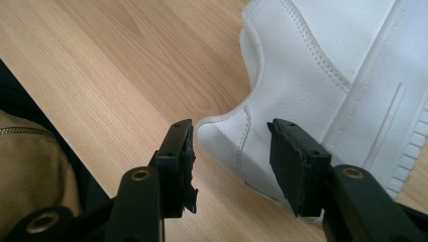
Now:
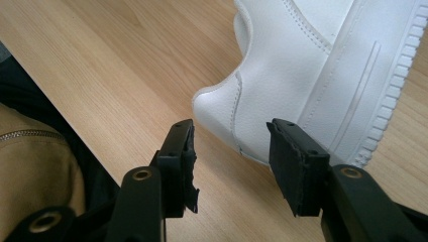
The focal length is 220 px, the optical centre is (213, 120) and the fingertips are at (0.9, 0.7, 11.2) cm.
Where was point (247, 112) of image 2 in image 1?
[255, 149]
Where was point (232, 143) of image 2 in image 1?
[237, 176]
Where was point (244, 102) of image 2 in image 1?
[253, 138]
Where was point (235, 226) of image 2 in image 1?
out of view
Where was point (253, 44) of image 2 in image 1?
[264, 75]
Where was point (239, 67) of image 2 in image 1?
[248, 99]
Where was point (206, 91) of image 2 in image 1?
[211, 121]
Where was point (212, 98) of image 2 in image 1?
[217, 130]
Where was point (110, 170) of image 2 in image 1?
[105, 188]
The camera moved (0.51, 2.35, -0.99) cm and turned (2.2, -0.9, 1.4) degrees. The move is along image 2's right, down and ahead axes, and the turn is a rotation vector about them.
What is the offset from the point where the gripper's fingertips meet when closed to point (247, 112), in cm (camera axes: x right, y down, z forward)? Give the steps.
Match in image 1: (255, 149)
Lens distortion: small
With the camera's turn undone = (255, 149) rotated by (-2.2, 0.9, -1.4) degrees = (260, 157)
Shift in y = 157 − 112 = 45 px
Pixels from centre = 157 − 120 = 37 px
Depth = (focal length × move down − pixels from centre × move ahead) ÷ shift = (220 × 2.35 − 37 × (-0.99)) ÷ 45 = (517 − (-36.63)) ÷ 45 = 553.63 ÷ 45 = 12.3 cm
Right of the camera = (x − centre x) × depth ÷ focal length = (247 − 213) × 12.3 ÷ 220 = 1.9 cm
Down from the camera = (y − centre y) × depth ÷ focal length = (112 − 120) × 12.3 ÷ 220 = -0.4 cm
From the fingertips = (right, down, depth) − fingertips = (1.9, -0.4, 12.3) − (0.9, 0.7, 11.2) = (1.0, -1.1, 1.1) cm
Would closing now pinch that exact spot? maybe
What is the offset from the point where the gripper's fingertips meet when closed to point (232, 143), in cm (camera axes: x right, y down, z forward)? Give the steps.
Match in image 1: (237, 176)
Lens distortion: small
With the camera's turn undone = (237, 176) rotated by (-2.2, 0.9, -1.4) degrees = (242, 185)
Shift in y = 185 − 143 = 42 px
Pixels from centre = 185 − 120 = 65 px
Depth = (focal length × move down − pixels from centre × move ahead) ÷ shift = (220 × 2.35 − 65 × (-0.99)) ÷ 42 = (517 − (-64.35)) ÷ 42 = 581.35 ÷ 42 = 13.8 cm
Right of the camera = (x − centre x) × depth ÷ focal length = (232 − 213) × 13.8 ÷ 220 = 1.2 cm
Down from the camera = (y − centre y) × depth ÷ focal length = (143 − 120) × 13.8 ÷ 220 = 1.4 cm
From the fingertips = (right, down, depth) − fingertips = (1.2, 1.4, 13.8) − (0.9, 0.7, 11.2) = (0.3, 0.7, 2.6) cm
Would closing now pinch that exact spot? no
